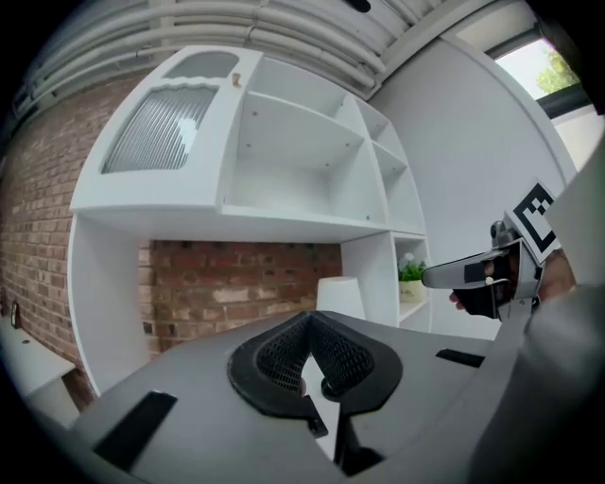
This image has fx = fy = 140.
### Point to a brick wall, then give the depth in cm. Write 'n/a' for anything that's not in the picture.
236,293, 43.9 centimeters

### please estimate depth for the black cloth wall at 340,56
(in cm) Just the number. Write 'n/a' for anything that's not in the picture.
n/a

